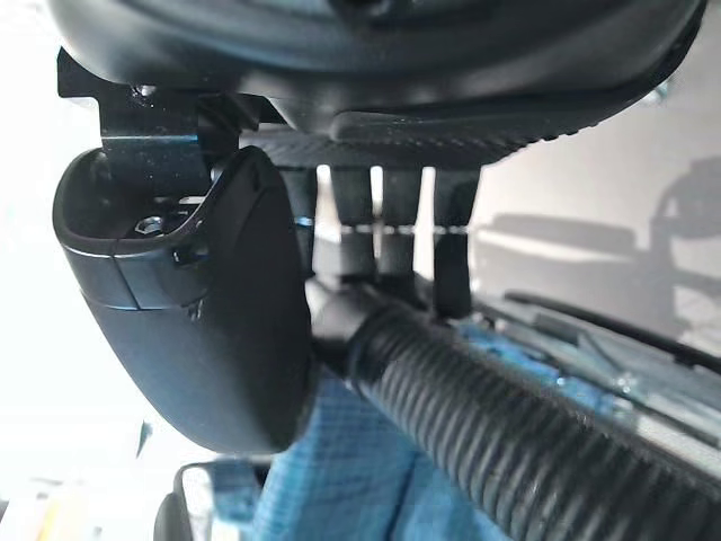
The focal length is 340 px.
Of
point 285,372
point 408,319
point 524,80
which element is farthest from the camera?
point 408,319

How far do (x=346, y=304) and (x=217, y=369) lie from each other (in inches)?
2.58

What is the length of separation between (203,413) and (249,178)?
0.049 metres

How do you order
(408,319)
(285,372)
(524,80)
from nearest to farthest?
(524,80) → (285,372) → (408,319)

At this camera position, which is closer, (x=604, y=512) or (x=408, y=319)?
(x=604, y=512)

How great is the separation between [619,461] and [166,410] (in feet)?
0.311

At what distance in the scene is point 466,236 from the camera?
0.136 meters

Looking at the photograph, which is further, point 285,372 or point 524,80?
point 285,372

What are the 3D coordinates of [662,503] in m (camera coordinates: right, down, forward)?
(0.058, 0.042, 0.064)

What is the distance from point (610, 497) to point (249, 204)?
9.0 cm

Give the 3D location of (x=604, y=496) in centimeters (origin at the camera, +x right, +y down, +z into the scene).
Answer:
(4.9, 4.3, 6.7)

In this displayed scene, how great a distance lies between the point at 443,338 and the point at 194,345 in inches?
2.88

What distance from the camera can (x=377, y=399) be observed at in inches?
4.14

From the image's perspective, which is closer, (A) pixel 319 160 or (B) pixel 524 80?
(B) pixel 524 80

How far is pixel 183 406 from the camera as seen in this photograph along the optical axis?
0.070 m

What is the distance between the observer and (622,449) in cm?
7.2

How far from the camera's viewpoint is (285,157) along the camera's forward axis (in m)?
0.104

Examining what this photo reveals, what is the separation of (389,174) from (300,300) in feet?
0.235

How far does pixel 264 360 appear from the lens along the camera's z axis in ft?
0.233

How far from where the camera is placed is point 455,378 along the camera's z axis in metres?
0.093

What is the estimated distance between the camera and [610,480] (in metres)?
0.069

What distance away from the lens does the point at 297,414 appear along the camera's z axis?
0.287 feet

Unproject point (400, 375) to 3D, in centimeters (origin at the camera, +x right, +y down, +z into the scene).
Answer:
(1.2, 2.8, 10.1)
